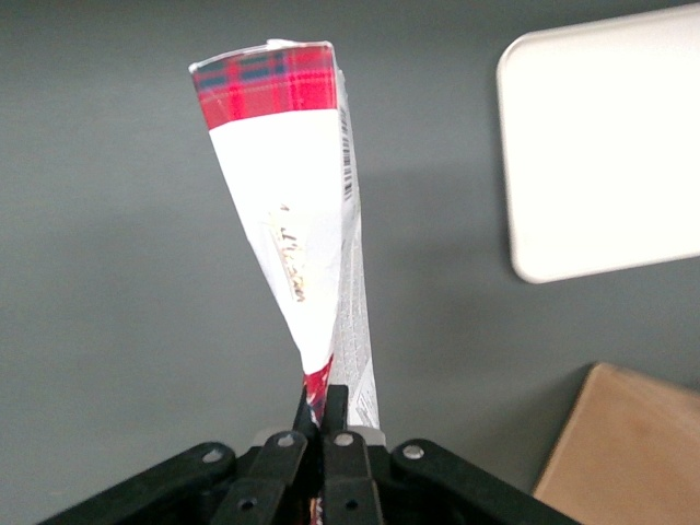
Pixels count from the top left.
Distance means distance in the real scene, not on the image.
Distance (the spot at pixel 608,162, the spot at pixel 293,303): 46.2 cm
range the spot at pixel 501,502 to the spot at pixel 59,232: 51.2 cm
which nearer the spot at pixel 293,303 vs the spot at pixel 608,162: the spot at pixel 293,303
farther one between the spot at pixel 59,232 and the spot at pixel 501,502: the spot at pixel 59,232
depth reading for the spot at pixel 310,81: 12.0 cm
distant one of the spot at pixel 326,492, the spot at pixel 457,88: the spot at pixel 457,88
